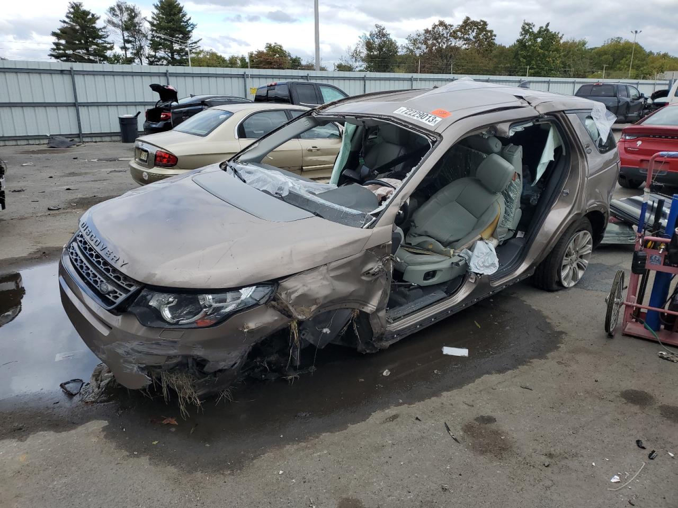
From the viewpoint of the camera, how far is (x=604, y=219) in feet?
16.5

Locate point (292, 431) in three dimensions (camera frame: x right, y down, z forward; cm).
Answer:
(-27, 102, 286)

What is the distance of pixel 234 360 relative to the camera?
2.63m

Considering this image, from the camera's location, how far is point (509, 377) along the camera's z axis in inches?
137

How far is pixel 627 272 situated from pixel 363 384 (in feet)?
12.3

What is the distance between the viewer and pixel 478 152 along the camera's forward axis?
15.0 feet

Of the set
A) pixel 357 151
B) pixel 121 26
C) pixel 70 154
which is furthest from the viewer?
pixel 121 26

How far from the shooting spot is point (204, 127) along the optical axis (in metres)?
7.51

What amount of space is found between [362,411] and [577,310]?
2.56 metres

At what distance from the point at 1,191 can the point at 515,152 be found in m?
6.21

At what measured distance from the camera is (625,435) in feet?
9.45

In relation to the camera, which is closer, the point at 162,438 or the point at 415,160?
the point at 162,438

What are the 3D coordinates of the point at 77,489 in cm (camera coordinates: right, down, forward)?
(-125, 113, 238)

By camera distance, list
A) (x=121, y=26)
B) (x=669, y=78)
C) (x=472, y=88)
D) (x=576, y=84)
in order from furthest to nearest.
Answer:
(x=121, y=26)
(x=669, y=78)
(x=576, y=84)
(x=472, y=88)

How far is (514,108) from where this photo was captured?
3924mm

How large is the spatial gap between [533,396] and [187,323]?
2.24 meters

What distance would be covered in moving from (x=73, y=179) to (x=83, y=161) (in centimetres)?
280

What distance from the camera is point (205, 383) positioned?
2.69 meters

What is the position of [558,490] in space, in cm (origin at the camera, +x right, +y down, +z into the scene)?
(109, 117, 247)

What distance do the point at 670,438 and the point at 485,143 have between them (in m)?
2.56

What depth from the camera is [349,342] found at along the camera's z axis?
10.7 feet

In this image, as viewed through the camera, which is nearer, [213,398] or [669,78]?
[213,398]

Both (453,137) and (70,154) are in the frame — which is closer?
(453,137)
